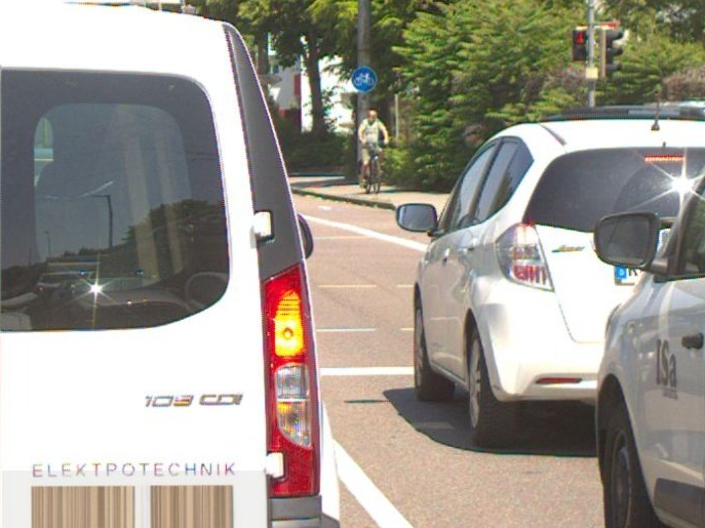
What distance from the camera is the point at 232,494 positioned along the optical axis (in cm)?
736

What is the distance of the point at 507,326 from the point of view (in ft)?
52.7

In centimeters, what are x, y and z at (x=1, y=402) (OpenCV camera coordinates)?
(-72, 28, 721)

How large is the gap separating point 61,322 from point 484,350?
9710mm

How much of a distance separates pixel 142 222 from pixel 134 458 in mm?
791

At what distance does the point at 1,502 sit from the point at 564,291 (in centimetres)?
883

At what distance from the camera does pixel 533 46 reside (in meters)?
71.5

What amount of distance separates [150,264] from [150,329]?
0.69 metres

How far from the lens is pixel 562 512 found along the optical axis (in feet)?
45.4

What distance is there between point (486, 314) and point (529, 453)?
3.08ft

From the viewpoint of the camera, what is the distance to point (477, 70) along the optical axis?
75011 millimetres

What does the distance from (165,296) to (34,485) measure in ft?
1.73

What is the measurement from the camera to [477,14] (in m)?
75.5

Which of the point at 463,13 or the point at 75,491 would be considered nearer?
the point at 75,491

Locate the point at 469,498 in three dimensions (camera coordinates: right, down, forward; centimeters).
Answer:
(47, 95, 1435)

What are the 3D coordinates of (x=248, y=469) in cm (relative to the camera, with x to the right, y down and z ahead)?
(-22, 43, 734)

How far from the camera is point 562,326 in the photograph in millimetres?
15829

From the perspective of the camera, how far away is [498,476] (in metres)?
15.2

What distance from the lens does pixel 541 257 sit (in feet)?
52.4

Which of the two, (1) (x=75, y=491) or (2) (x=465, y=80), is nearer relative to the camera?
(1) (x=75, y=491)
